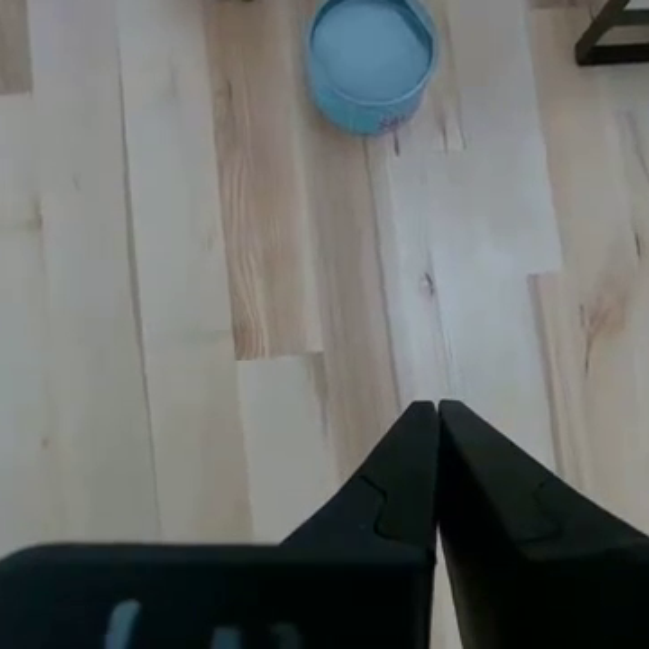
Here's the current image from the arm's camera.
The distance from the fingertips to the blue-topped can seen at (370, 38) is 24.2 centimetres.
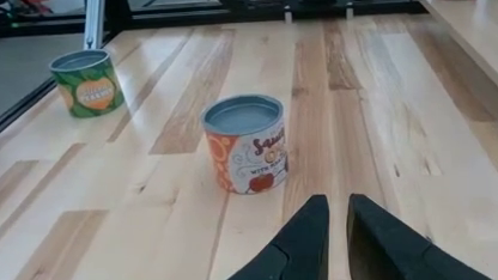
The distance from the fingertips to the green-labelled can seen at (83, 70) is 42.9 centimetres.
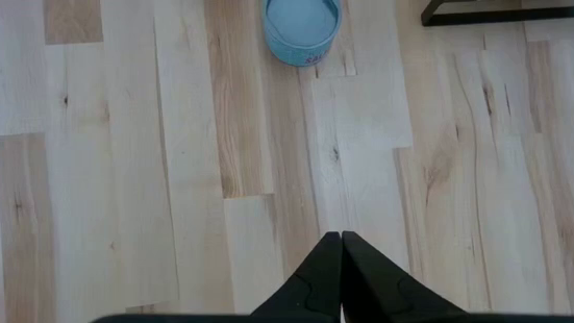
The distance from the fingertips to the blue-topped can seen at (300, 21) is 23.7 centimetres.
